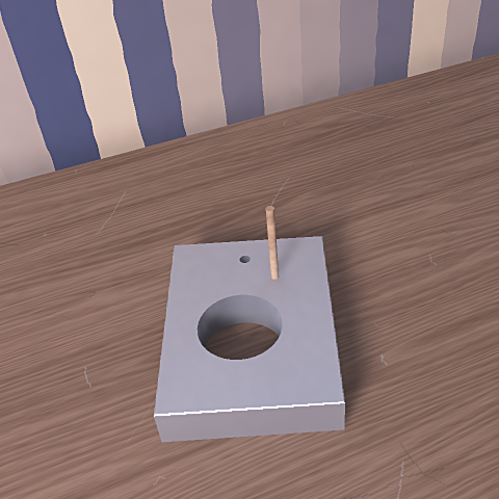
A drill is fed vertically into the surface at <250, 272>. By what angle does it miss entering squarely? 0°.
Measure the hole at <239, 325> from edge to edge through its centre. 1.6 inches.
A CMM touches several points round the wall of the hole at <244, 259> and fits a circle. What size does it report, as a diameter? 0.2 inches.
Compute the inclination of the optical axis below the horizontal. 42°.
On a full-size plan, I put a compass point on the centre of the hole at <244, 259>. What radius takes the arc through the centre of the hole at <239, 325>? 1.8 inches.
